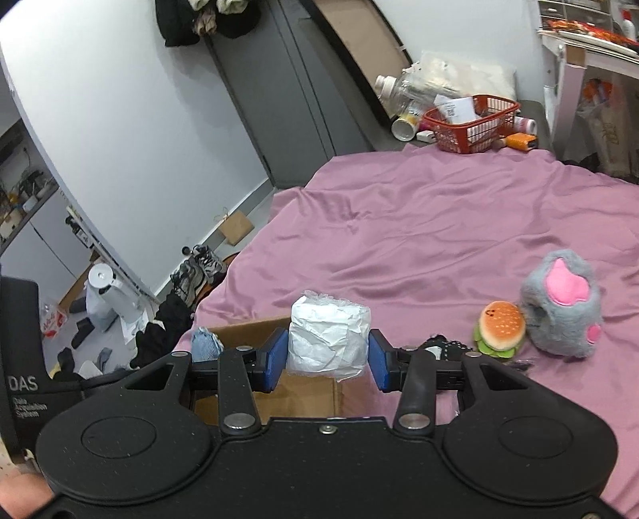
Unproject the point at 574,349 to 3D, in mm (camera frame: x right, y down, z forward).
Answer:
(212, 74, 182)

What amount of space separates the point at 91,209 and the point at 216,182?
2.088ft

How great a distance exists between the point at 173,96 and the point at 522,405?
1.464 meters

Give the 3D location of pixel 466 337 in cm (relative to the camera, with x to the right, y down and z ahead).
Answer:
(13.8, 7.4, 26.7)

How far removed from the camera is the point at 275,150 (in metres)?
1.458

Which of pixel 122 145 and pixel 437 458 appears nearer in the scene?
pixel 437 458

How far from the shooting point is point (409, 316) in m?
0.315

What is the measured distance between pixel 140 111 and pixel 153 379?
1.325 meters

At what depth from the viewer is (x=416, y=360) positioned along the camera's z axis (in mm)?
87

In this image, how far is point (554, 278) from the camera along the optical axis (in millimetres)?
200

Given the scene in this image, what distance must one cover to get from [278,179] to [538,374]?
1.591m

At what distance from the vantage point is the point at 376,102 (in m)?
0.642

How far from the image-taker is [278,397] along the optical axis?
291 mm

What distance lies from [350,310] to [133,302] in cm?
131.3

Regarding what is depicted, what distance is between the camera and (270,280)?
430 mm

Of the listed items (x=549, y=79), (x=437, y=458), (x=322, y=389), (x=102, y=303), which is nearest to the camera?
(x=437, y=458)

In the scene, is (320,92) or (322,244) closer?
(322,244)

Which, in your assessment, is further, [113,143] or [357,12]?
[113,143]

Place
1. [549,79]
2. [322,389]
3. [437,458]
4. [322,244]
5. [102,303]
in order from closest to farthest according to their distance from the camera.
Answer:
[437,458], [322,389], [322,244], [549,79], [102,303]

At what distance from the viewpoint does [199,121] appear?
3.937 feet

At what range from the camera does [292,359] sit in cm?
12.7

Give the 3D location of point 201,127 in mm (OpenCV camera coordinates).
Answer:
(-595, -637, 1214)

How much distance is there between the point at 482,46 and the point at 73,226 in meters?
1.816
